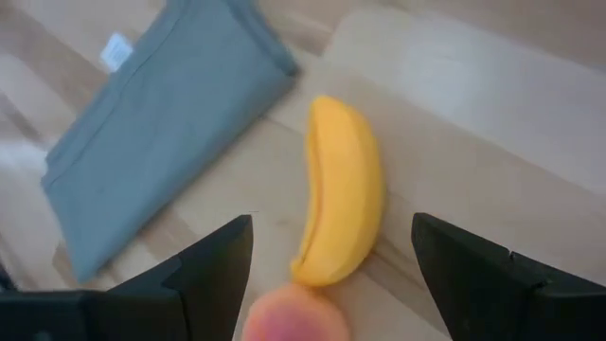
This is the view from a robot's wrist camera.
The camera sees the surface at [350, 118] at a depth of 0.14 m.
The surface at [367, 119] is at a depth of 0.16 m.
Of the surface at [138, 205] and the surface at [512, 187], the shallower in depth is the surface at [512, 187].
From the lens, the surface at [222, 48] is about 0.19 m away.
A string stretched from the surface at [350, 118] to the surface at [28, 88] would measure 0.35 m.
Between the surface at [28, 88] and the surface at [368, 313], the one more in the foreground is the surface at [368, 313].
